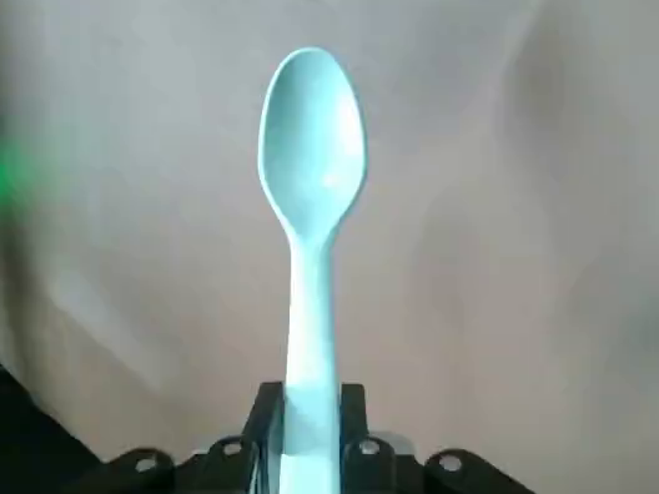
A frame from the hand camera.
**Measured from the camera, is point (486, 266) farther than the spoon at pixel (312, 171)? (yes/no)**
yes

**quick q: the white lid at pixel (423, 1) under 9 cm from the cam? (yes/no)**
I can't answer that: there isn't a white lid in the photo.

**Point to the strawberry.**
The camera can't see the strawberry from here.

